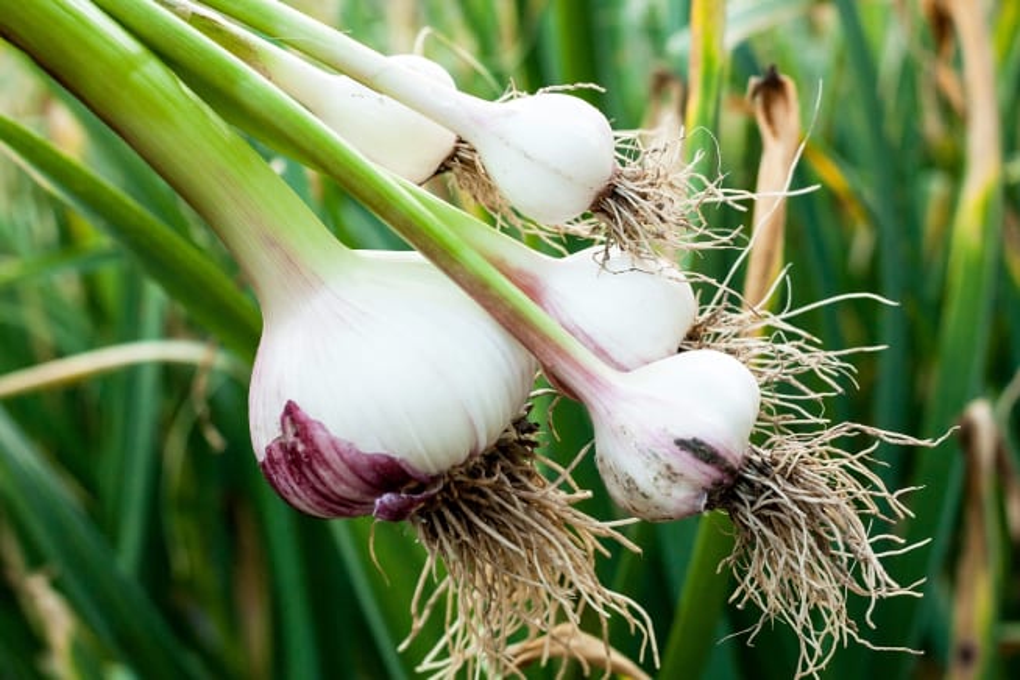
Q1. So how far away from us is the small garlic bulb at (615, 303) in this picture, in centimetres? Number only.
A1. 41.7

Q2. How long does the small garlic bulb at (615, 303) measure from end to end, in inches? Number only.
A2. 1.7

